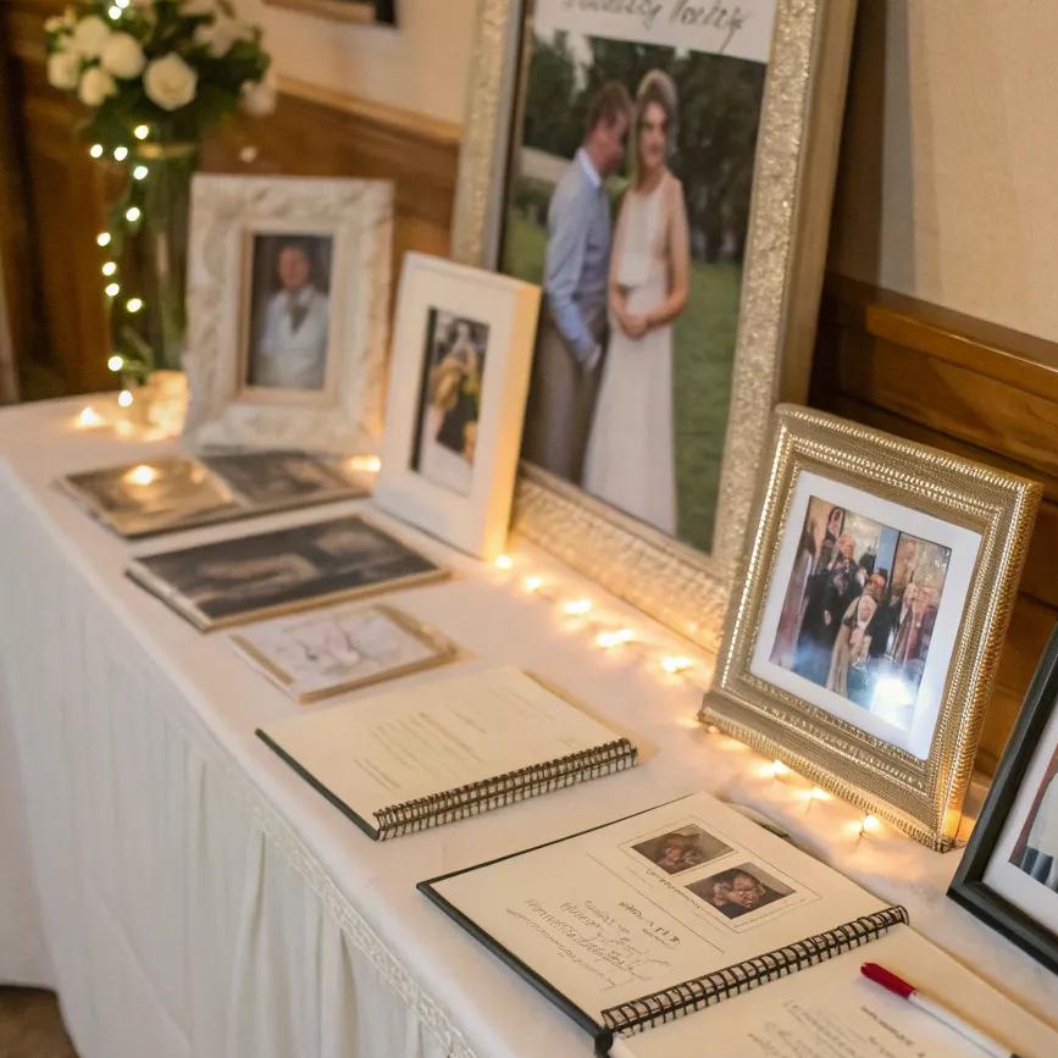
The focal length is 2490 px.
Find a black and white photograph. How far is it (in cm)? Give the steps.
Position in the image: (280, 570)
Edges: (140, 585), (433, 561)
Size in pixels = √((433 − 140)² + (585 − 561)²) = 294 px
Real size ≈ 22.4 cm
Depth = focal length × real size ÷ size in pixels = 2490 × 22.4 ÷ 294 = 189.7 cm
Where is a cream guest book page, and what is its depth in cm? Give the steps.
Position in the image: (648, 901)
Edges: (439, 901), (899, 917)
Size in pixels = √((899 − 439)² + (917 − 901)²) = 460 px
Real size ≈ 27.2 cm
Depth = focal length × real size ÷ size in pixels = 2490 × 27.2 ÷ 460 = 147.2 cm
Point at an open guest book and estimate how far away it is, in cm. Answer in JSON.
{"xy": [793, 1032], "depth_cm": 137.2}
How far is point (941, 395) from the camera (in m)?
1.653
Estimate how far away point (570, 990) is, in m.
1.395
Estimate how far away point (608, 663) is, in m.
1.769
